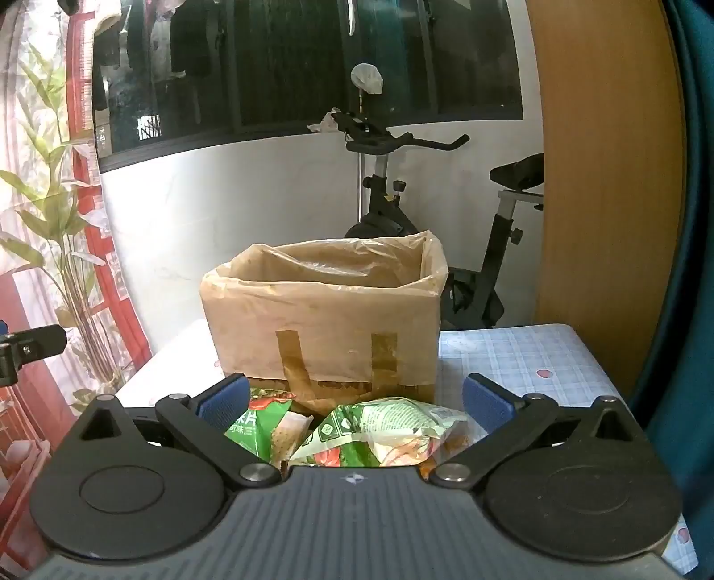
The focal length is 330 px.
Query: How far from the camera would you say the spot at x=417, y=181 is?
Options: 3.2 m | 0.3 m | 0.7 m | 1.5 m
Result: 1.5 m
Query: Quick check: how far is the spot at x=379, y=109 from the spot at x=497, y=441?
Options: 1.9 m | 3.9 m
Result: 1.9 m
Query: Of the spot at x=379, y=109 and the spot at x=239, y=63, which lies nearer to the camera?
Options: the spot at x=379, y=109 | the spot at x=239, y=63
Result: the spot at x=239, y=63
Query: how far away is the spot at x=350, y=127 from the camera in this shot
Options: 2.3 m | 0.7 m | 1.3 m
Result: 1.3 m
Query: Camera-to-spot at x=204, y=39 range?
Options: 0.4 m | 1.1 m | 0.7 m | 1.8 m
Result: 1.1 m
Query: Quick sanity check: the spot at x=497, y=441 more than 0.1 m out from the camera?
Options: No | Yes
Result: No
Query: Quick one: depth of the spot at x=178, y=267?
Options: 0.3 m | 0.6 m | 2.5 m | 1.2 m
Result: 1.2 m
